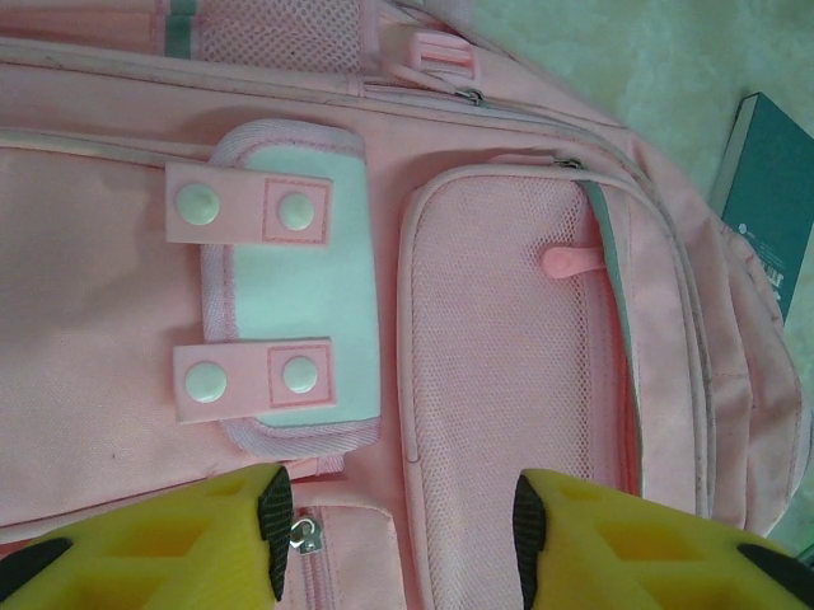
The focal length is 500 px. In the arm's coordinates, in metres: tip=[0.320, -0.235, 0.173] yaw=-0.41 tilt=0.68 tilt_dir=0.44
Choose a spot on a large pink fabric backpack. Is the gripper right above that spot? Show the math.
Large pink fabric backpack: pixel (509, 318)
Where the gripper would land: (290, 412)
Gap right in the image ~ 0.094 m
Gap up in the image ~ 0.032 m
Image right, in the arm's axes = (cos(yaw), sin(yaw)) = (cos(-0.41), sin(-0.41)) = (0.917, -0.399)
Image up, in the arm's axes = (-sin(yaw), cos(yaw)) = (0.399, 0.917)
Move = gap right * image right + gap up * image up = 0.094 * (0.917, -0.399) + 0.032 * (0.399, 0.917) = (0.099, -0.008) m
New position = tip + move = (0.320, -0.235) + (0.099, -0.008) = (0.419, -0.243) m
Length of the move = sqrt(0.099**2 + (-0.008)**2) = 0.099 m
Lined up (within 0.02 m)? 0.099 >= 0.02, so no
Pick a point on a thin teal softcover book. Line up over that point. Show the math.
Thin teal softcover book: pixel (770, 191)
Where the gripper would land: (290, 412)
Gap right in the image ~ 0.364 m
Gap up in the image ~ 0.126 m
Image right, in the arm's axes = (cos(yaw), sin(yaw)) = (cos(-0.41), sin(-0.41)) = (0.917, -0.399)
Image up, in the arm's axes = (-sin(yaw), cos(yaw)) = (0.399, 0.917)
Move = gap right * image right + gap up * image up = 0.364 * (0.917, -0.399) + 0.126 * (0.399, 0.917) = (0.384, -0.030) m
New position = tip + move = (0.320, -0.235) + (0.384, -0.030) = (0.704, -0.265) m
Length of the move = sqrt(0.384**2 + (-0.030)**2) = 0.385 m
Lined up before the move (within 0.02 m)? 0.385 >= 0.02, so no
